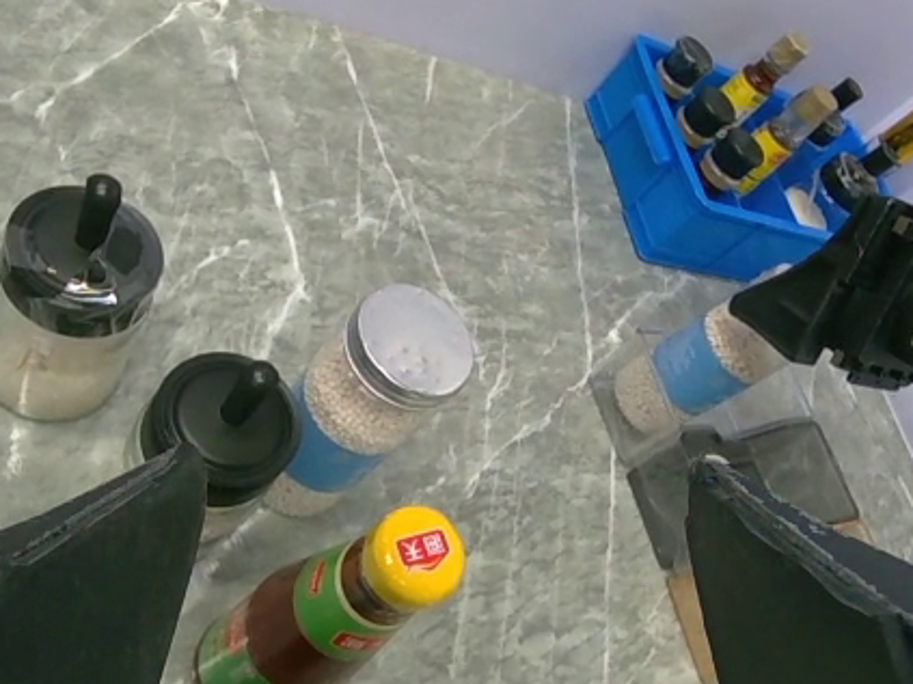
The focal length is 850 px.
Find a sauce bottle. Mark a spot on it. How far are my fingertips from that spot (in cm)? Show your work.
Where the fingertips would meet: at (442, 475), depth: about 14.9 cm
Sauce bottle: at (322, 611), depth: about 29.5 cm
Ahead = object depth - fingertip depth = 29.5 - 14.9 = 14.6 cm
Right of the fingertips: about -4.8 cm
Down from the fingertips: about 6.5 cm
Total distance = sqrt(ahead^2 + right^2 + down^2) = sqrt(14.6^2 + (-4.8)^2 + 6.5^2) = 16.7 cm
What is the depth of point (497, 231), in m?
0.662
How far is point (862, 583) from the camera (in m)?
0.089
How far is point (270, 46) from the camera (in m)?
0.625
